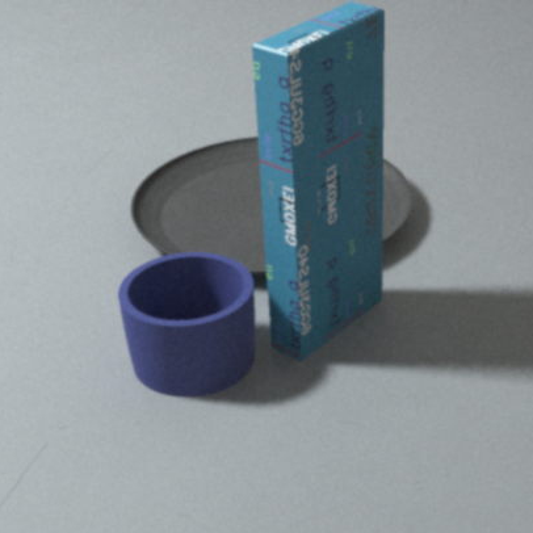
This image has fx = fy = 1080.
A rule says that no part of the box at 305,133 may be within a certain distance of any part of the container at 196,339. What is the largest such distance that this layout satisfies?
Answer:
6 mm
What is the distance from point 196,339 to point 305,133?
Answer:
92 mm
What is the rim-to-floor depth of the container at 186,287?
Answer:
34 mm
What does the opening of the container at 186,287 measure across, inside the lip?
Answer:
48 mm
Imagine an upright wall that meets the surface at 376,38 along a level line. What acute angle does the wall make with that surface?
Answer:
0 deg
